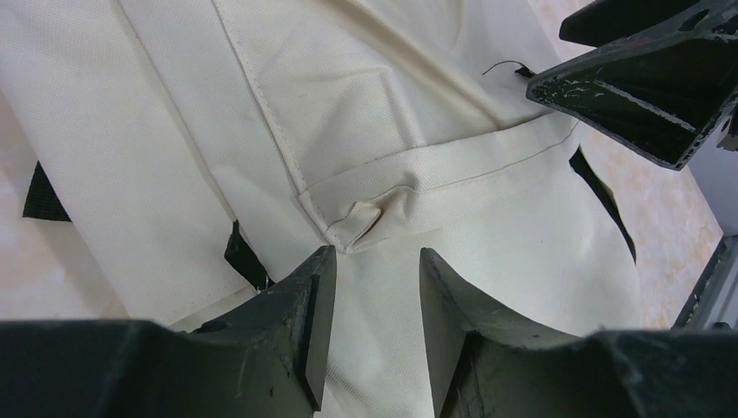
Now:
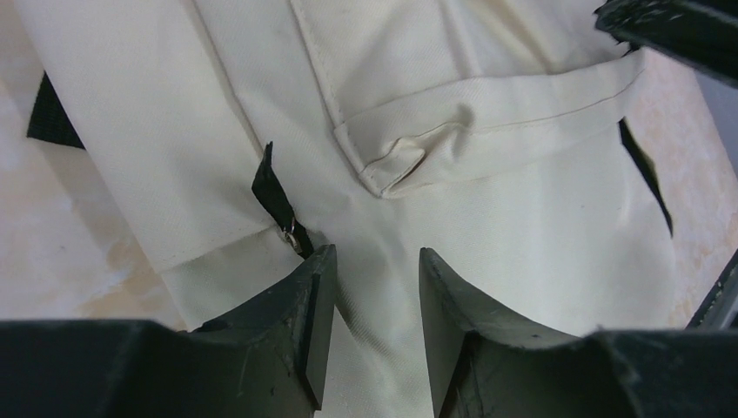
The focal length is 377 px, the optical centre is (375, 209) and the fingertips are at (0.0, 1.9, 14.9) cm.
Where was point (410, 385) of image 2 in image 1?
out of view
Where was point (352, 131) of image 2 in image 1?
[314, 197]
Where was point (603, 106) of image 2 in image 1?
[550, 153]
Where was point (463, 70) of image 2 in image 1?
[407, 141]
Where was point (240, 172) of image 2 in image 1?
[216, 241]
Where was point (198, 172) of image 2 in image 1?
[178, 242]
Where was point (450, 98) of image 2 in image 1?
[396, 166]
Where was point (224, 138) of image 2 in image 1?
[202, 209]
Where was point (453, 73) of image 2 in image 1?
[399, 145]
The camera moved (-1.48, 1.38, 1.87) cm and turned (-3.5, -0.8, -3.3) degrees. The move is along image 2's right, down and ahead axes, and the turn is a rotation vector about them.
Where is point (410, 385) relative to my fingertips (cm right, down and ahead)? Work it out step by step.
Match in image 1: out of view, so can't triangulate
Depth ~ 17.0 cm
Right of the camera = (x - centre x) * depth / focal length = (410 - 375) * 17.0 / 377 = 1.6 cm
Down from the camera = (y - centre y) * depth / focal length = (385 - 209) * 17.0 / 377 = 7.9 cm
From the fingertips = (right, down, depth) - fingertips = (1.6, 7.9, 17.0) - (0.0, 1.9, 14.9) = (1.6, 6.0, 2.1) cm
Would the fingertips close on that exact spot? no
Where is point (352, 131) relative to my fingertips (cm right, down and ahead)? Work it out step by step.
Match in image 1: (314, 197)
Lens distortion: small
With the camera's turn undone = (314, 197) rotated by (3.5, 0.8, 3.3) degrees = (321, 171)
Shift in y = 171 - 131 = 40 px
Pixels from centre = 171 - 209 = -38 px
Depth = (focal length * move down - pixels from centre * move ahead) / shift = (377 * 1.38 - (-38) * 1.87) / 40 = (520.26 - (-71.06)) / 40 = 591.32 / 40 = 14.8 cm
Right of the camera = (x - centre x) * depth / focal length = (352 - 375) * 14.8 / 377 = -0.9 cm
Down from the camera = (y - centre y) * depth / focal length = (131 - 209) * 14.8 / 377 = -3.1 cm
From the fingertips = (right, down, depth) - fingertips = (-0.9, -3.1, 14.8) - (0.0, 1.9, 14.9) = (-0.9, -5.0, -0.1) cm
Would the fingertips close on that exact spot? no
